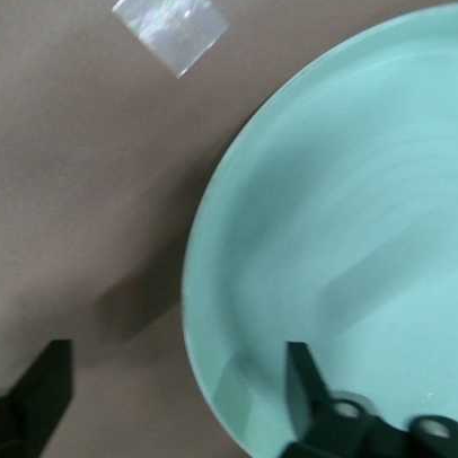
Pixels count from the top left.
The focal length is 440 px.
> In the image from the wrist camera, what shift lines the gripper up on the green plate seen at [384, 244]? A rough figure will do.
Right by 77 mm, then up by 43 mm
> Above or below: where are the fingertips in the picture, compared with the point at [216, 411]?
Above
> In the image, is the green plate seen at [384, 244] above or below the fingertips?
Above
